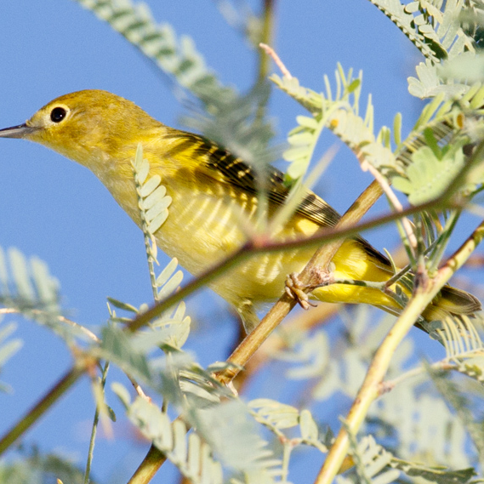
lens-to-warbler distance: 23.3cm
